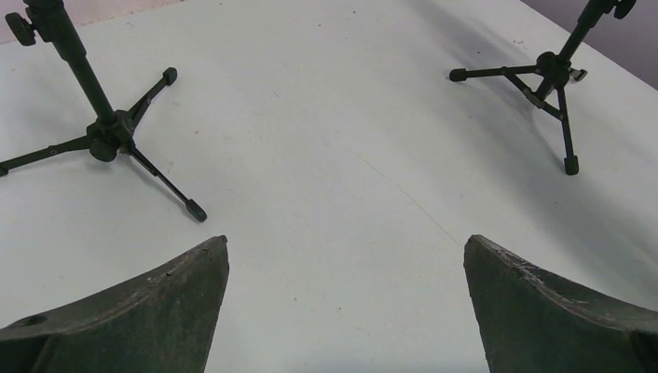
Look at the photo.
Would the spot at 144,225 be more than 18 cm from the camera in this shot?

Yes.

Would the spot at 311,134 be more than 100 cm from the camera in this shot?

No.

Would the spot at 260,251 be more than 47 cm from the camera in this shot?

No.

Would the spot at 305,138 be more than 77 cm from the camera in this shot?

No.

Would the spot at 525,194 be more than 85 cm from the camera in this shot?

No.

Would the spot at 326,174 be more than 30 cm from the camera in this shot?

Yes.

